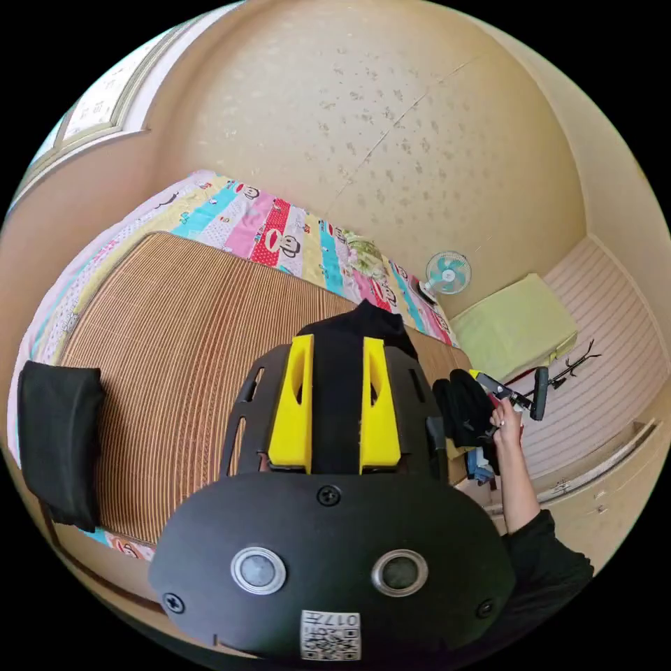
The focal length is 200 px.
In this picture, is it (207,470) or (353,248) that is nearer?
(207,470)

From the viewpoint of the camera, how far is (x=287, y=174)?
1.126 metres

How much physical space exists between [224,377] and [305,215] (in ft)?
4.416

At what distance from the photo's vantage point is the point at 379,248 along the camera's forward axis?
1667 millimetres

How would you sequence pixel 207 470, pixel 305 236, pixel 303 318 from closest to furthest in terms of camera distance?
pixel 207 470 → pixel 303 318 → pixel 305 236

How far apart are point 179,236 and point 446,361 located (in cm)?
160.9

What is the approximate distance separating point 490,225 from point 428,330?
4.709 ft

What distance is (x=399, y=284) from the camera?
5.037 ft

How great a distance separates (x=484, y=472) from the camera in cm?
70.8

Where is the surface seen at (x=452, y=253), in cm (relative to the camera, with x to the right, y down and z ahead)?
(99.0, -77.4, 146.1)

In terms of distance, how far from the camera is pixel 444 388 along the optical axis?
842mm

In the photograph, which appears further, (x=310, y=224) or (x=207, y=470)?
(x=310, y=224)

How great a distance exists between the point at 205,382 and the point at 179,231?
2.211ft

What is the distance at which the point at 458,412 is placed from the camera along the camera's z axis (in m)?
0.738

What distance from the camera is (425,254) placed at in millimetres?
1732

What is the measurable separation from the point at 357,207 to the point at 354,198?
0.088 meters

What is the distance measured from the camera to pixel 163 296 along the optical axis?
43.1 cm

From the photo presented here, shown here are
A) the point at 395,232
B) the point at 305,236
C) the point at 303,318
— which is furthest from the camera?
the point at 395,232

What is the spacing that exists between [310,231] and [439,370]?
3.924 feet

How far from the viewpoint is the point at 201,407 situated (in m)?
0.364

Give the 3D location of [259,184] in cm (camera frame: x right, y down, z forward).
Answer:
(-60.9, -120.2, 114.7)

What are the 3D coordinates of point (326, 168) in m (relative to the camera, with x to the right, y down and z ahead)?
(-0.099, -1.280, 1.126)

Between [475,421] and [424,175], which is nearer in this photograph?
[475,421]
